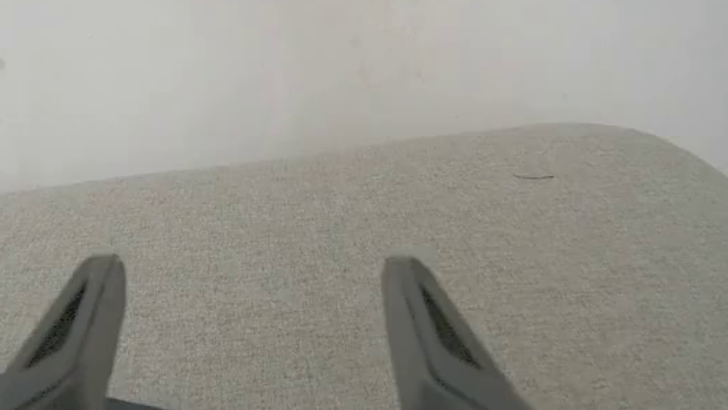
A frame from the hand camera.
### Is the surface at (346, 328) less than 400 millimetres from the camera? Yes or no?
Yes

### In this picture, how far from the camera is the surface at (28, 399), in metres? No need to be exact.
0.08 metres

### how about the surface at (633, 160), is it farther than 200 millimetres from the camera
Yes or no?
Yes

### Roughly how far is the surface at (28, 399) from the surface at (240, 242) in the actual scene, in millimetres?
257 millimetres

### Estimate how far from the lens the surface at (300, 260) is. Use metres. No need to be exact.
0.32 metres

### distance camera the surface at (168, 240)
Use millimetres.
337 millimetres

